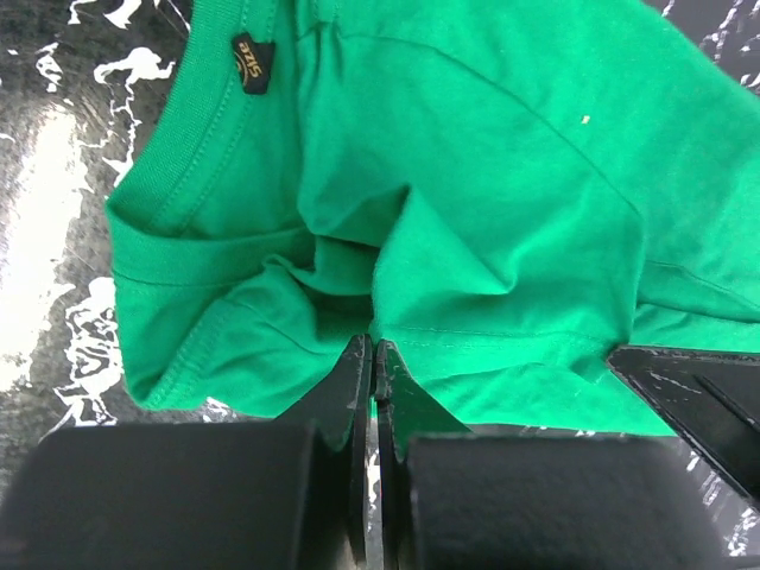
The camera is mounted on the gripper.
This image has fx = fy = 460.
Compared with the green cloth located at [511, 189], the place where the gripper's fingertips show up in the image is lower.
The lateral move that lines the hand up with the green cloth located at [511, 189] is 5.9 cm to the right.
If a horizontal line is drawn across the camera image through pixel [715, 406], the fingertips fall above it.
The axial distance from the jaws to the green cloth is 8.6 cm.
